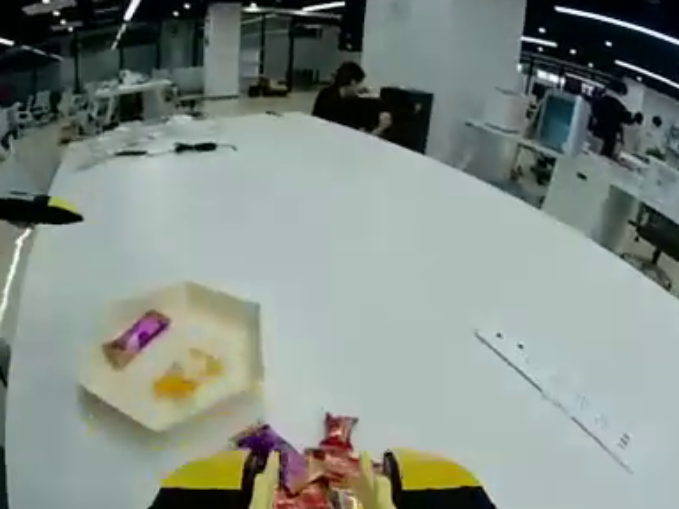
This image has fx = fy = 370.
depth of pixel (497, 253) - 68 centimeters
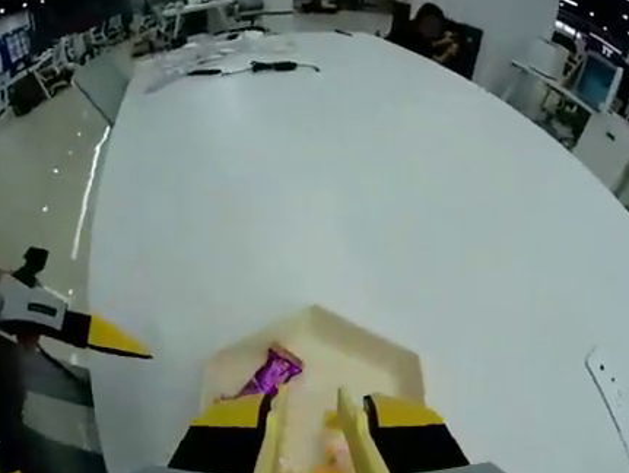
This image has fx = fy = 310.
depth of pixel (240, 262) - 36 centimeters
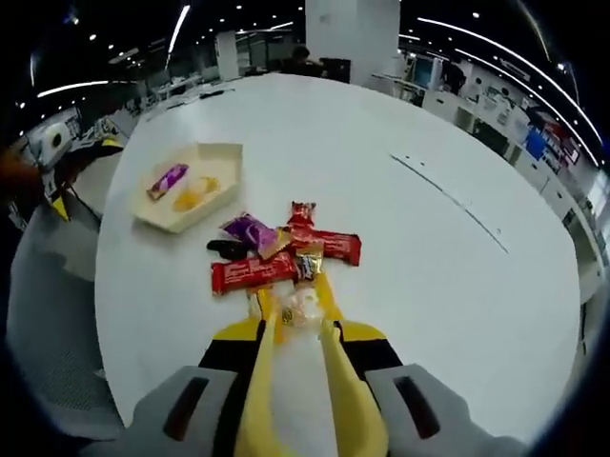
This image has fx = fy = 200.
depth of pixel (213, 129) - 47 centimeters
